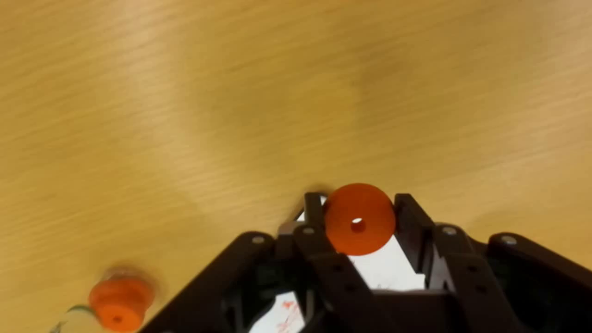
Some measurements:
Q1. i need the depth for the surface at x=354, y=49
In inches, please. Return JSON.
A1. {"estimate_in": 7.9}

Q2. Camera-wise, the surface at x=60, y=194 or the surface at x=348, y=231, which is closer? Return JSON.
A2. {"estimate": "surface at x=348, y=231"}

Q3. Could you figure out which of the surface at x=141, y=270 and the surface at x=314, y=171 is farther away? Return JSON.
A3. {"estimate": "surface at x=141, y=270"}

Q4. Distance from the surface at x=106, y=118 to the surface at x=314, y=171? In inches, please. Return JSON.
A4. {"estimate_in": 5.6}

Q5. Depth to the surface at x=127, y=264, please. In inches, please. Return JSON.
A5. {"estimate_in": 11.3}

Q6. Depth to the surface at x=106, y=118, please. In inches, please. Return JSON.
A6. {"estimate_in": 8.7}

